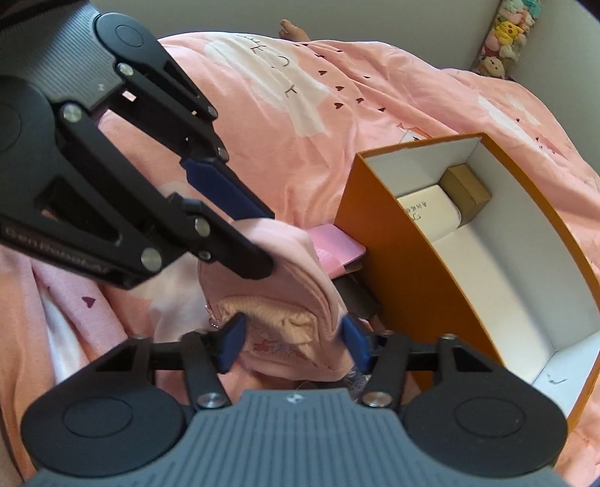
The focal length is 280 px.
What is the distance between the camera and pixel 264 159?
0.927 feet

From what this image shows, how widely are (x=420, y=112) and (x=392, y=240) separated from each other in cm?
31.4

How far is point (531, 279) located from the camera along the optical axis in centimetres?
26.8

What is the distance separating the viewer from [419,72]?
1.357 feet

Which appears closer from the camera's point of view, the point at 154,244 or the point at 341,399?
the point at 341,399

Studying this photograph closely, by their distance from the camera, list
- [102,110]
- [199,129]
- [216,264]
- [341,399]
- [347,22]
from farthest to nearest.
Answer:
[347,22] > [216,264] > [199,129] > [102,110] > [341,399]

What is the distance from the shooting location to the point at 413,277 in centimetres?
19.2

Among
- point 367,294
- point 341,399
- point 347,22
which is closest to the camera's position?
point 341,399

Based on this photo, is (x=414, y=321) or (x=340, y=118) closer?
(x=414, y=321)

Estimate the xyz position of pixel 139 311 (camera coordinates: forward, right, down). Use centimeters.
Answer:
(18.6, -11.8, 4.5)

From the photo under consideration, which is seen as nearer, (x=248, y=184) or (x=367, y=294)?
(x=367, y=294)

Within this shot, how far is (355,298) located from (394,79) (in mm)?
438

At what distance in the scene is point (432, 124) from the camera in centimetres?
38.0

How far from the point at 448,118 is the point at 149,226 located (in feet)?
1.61

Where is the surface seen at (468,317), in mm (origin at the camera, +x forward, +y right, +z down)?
(149, 109, 41)

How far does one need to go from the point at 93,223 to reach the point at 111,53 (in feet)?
0.26

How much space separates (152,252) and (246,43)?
0.37 m

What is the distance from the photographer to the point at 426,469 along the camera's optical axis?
3.2 centimetres

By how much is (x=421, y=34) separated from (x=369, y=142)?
1.51 m

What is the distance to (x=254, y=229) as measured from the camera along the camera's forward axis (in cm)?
13.5

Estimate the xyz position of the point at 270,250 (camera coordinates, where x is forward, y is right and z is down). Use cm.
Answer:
(12.8, -1.1, -0.1)

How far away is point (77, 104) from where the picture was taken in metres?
0.06

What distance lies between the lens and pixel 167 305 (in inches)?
7.71
